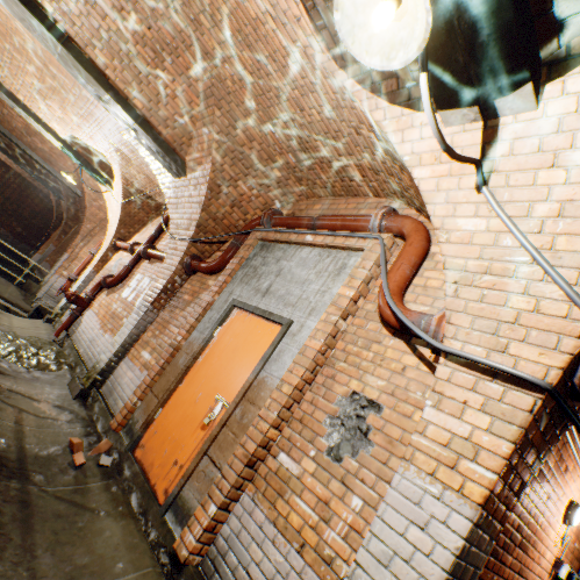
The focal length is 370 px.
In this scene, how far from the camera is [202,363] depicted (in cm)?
446

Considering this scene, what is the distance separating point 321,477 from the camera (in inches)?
110

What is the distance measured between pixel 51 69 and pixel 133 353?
5.57 meters

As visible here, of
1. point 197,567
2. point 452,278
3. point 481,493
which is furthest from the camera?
point 197,567

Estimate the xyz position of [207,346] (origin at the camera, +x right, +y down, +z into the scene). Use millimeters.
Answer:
(-1058, 723, 4613)

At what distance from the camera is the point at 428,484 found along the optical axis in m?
2.18

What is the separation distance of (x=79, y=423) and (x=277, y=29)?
203 inches

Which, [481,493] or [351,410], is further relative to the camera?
[351,410]

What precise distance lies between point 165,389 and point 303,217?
2803mm

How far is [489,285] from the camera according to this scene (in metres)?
2.48

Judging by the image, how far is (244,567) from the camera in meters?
2.70

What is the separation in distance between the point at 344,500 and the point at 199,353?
2.59 m

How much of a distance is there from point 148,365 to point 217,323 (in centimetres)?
150

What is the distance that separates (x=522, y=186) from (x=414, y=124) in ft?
2.97

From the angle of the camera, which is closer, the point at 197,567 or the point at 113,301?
the point at 197,567

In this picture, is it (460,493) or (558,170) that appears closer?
(460,493)

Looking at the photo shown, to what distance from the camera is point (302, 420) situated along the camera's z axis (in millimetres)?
3205

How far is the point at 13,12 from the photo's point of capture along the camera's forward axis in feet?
15.4

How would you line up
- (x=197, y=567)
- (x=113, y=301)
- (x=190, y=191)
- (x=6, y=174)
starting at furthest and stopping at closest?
(x=6, y=174) → (x=113, y=301) → (x=190, y=191) → (x=197, y=567)

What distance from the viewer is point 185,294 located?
6012 millimetres

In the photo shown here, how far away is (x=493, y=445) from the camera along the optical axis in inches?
83.0

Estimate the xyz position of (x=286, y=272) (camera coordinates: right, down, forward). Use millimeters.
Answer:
(-62, -207, 4536)

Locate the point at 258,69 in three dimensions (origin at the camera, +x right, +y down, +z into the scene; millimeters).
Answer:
(-341, -2273, 3871)
